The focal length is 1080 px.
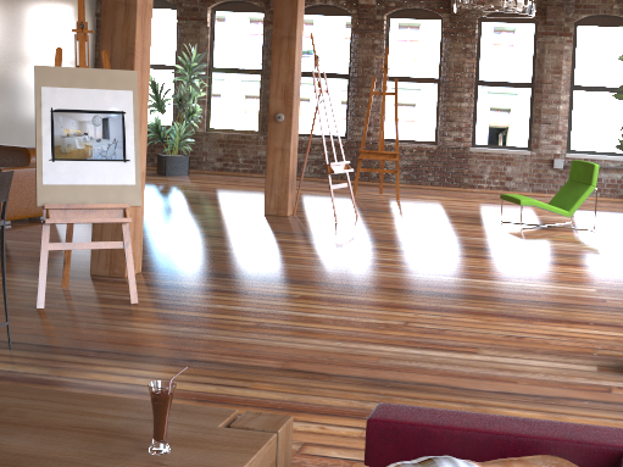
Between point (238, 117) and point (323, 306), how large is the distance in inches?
417

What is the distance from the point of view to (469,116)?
659 inches

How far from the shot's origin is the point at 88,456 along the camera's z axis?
2871 mm

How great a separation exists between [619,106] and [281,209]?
6.47m

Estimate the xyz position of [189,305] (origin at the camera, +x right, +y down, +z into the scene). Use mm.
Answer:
(-817, 478, 7456)

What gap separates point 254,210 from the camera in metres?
13.0

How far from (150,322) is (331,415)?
6.89 feet

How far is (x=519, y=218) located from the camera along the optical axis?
527 inches

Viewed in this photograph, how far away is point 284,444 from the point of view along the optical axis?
10.5 feet

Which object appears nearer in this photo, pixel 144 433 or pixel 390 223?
pixel 144 433

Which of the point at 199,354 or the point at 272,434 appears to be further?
the point at 199,354

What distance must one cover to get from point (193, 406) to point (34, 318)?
3.81 meters

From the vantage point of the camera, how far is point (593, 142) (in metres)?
16.4

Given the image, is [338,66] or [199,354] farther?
[338,66]

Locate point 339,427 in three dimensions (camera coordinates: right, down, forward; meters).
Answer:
(0.13, 0.86, 4.96)

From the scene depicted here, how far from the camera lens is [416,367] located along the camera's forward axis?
604cm

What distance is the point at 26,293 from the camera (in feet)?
25.1

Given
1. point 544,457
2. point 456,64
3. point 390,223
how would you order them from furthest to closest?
point 456,64 → point 390,223 → point 544,457

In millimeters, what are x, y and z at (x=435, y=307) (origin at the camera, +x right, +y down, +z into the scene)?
(883, 524, 7690)

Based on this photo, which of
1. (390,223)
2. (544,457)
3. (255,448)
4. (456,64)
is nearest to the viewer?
(544,457)

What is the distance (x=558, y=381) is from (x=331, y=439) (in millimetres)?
1651

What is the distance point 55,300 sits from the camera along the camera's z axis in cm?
745

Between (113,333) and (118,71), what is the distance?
1968 millimetres
